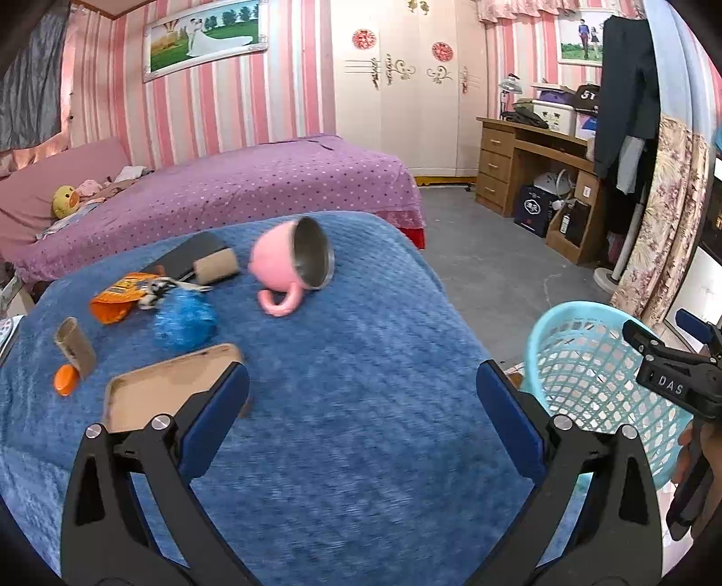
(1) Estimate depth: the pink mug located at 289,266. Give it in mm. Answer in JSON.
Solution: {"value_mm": 256}
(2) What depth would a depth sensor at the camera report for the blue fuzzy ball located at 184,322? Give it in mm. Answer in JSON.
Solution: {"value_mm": 204}
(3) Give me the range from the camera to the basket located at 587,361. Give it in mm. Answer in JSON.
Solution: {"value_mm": 283}
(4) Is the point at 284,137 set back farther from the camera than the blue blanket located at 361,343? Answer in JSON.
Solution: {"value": true}
